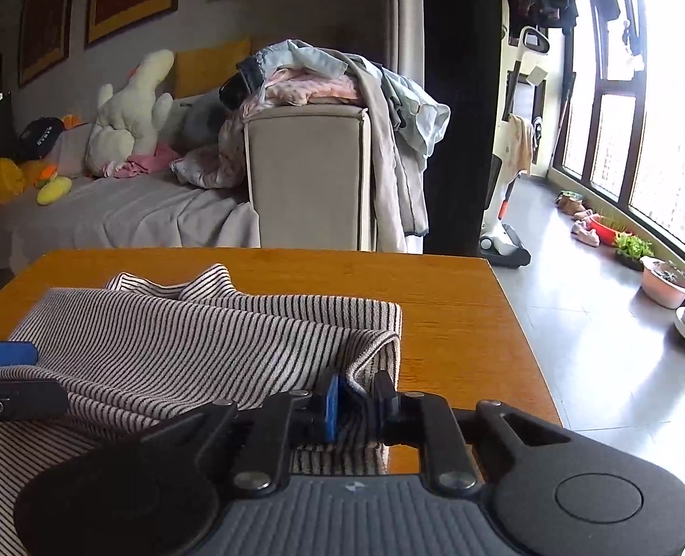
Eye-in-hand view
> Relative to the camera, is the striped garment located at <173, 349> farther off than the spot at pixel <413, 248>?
no
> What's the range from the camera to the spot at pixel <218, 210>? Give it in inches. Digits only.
28.7
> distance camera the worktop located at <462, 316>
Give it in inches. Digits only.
9.8
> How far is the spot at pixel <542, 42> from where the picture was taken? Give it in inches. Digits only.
42.0
